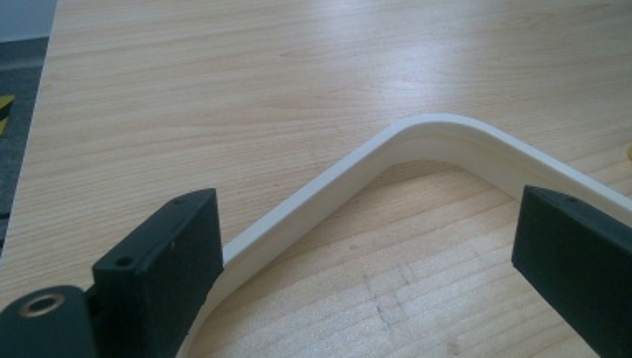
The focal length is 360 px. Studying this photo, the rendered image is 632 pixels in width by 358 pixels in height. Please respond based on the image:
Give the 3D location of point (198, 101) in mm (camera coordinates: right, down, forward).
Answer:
(-74, -49, 231)

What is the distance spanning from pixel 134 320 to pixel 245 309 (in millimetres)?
87

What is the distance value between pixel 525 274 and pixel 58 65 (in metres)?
0.303

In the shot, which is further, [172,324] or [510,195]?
[510,195]

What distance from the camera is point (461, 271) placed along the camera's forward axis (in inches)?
6.13

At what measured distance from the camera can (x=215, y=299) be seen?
0.143 metres

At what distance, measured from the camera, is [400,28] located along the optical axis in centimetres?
29.6

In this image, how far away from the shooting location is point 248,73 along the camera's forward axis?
0.824 ft

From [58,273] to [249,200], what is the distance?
8.6cm

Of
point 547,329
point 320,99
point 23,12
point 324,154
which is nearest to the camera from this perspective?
point 547,329

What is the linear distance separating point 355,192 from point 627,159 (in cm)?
16.5

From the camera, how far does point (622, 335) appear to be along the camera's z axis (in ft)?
0.209

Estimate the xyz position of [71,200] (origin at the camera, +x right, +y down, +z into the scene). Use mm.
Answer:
(-121, 11, 180)

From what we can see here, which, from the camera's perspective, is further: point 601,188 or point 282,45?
point 282,45

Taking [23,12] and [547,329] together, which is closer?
[547,329]

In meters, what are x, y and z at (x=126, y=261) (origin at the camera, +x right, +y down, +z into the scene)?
(-0.034, 0.015, 0.065)

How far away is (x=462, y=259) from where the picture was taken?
6.27 inches

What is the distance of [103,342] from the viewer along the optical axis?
6.3cm

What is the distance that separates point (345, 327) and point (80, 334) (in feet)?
0.345

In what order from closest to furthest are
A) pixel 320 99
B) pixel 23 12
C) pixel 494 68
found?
pixel 320 99 < pixel 494 68 < pixel 23 12

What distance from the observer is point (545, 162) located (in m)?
0.155

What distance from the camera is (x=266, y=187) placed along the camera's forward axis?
0.186 metres

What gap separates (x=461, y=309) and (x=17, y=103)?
1452 mm
